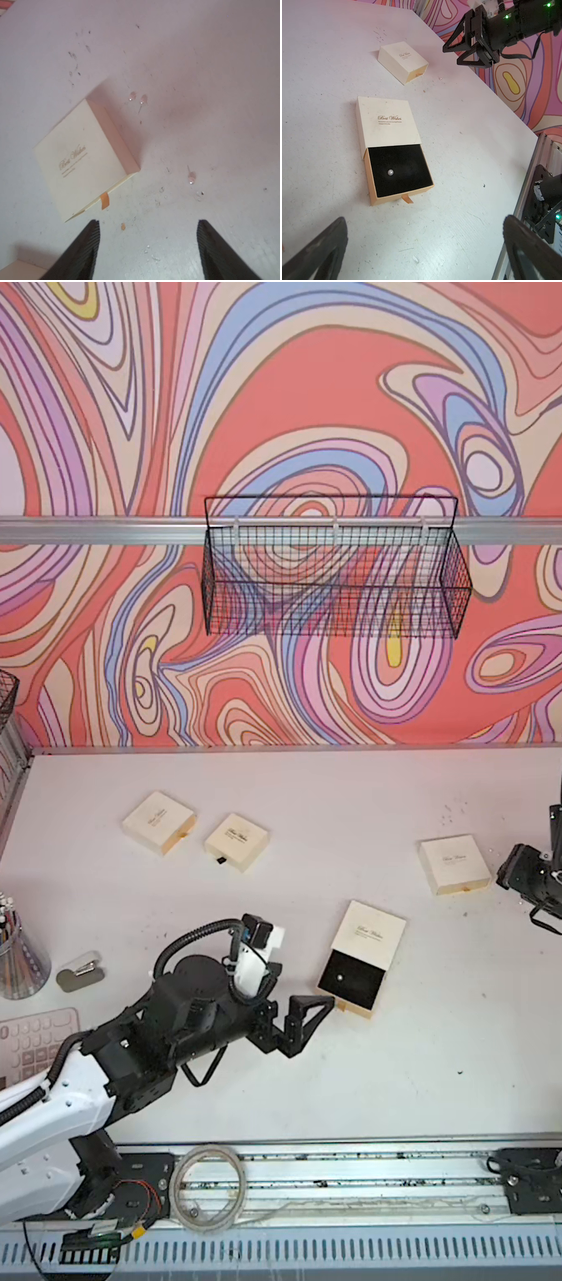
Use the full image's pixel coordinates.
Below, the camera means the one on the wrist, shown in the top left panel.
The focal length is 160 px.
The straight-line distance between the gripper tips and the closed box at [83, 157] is 106mm.
